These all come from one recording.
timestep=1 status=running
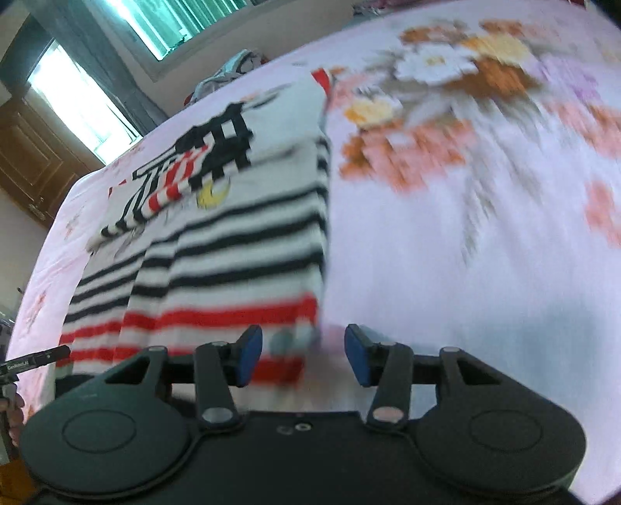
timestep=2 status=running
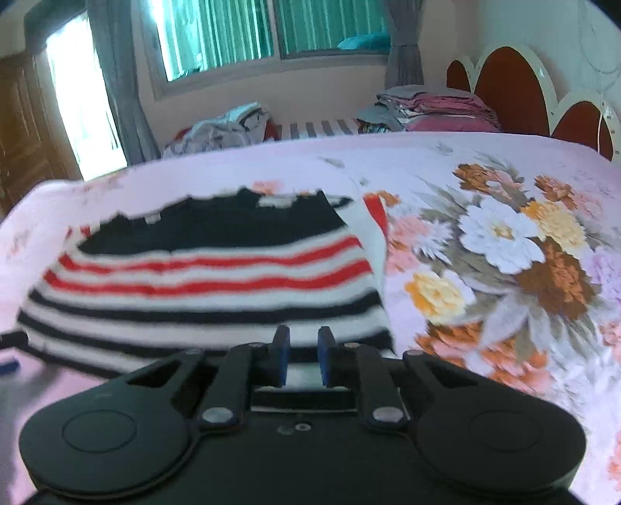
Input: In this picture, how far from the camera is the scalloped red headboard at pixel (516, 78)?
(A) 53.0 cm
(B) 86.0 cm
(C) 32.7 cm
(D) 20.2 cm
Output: (B) 86.0 cm
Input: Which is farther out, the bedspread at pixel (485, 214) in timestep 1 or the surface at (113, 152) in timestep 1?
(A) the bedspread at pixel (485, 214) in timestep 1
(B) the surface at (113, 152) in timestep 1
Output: (B) the surface at (113, 152) in timestep 1
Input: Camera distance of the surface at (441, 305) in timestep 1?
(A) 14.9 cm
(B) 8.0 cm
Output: (A) 14.9 cm
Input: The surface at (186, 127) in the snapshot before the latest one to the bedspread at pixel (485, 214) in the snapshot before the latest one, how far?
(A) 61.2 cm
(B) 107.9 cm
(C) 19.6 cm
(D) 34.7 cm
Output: (A) 61.2 cm
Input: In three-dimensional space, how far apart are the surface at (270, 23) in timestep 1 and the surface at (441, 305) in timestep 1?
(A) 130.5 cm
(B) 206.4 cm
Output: (B) 206.4 cm
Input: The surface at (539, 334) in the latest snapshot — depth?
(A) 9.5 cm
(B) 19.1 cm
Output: (B) 19.1 cm
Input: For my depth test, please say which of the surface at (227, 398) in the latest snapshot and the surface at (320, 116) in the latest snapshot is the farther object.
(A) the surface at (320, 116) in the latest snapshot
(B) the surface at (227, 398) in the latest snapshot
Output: (A) the surface at (320, 116) in the latest snapshot
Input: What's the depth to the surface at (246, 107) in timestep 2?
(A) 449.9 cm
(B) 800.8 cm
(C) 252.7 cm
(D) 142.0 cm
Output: (D) 142.0 cm
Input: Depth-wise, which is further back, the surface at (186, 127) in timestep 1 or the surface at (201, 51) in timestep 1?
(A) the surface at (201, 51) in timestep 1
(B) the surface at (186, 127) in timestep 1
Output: (A) the surface at (201, 51) in timestep 1
